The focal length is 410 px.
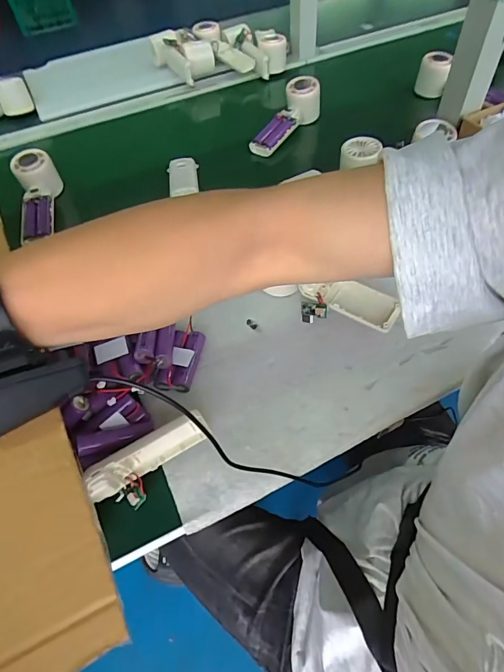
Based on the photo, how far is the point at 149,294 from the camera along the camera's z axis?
0.240 metres

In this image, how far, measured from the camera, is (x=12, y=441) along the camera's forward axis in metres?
0.234

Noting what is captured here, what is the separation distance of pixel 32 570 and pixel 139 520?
152 mm

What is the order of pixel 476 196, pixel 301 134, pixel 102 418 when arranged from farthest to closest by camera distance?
pixel 301 134 → pixel 102 418 → pixel 476 196

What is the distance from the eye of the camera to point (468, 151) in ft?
0.649

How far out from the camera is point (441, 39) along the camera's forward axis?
2.952 ft

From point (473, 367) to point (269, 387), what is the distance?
0.642 ft

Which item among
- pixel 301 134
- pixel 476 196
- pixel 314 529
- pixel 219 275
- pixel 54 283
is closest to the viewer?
pixel 476 196

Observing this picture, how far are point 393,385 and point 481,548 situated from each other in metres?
0.179

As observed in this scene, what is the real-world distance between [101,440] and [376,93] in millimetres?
753

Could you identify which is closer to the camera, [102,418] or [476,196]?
[476,196]

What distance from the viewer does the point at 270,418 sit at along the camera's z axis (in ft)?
1.250

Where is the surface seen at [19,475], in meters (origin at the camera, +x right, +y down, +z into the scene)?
(-0.129, 0.078, 0.225)

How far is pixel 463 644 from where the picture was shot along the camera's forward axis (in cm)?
22.1

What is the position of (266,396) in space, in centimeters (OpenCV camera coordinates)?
(1.4, 5.9, 39.8)

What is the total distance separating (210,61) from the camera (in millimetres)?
805

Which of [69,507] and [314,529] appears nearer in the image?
[69,507]

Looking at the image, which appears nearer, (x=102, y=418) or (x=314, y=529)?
(x=102, y=418)

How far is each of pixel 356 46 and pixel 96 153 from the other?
0.633 meters

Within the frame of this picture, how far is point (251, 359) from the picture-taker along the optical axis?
429 millimetres

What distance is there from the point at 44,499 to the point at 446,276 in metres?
0.245

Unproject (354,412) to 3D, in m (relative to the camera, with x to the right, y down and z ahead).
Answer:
(0.097, 0.072, 0.381)

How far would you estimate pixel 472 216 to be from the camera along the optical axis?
193 mm
